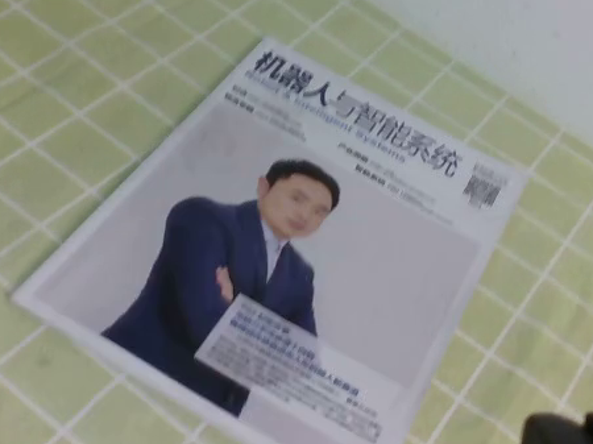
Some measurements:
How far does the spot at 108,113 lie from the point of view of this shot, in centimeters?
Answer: 50.8 centimeters, roughly.
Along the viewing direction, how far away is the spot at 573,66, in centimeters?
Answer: Depth: 57.8 centimeters.
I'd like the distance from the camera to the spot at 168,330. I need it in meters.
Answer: 0.426 meters or so.
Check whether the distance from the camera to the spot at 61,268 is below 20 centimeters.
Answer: no
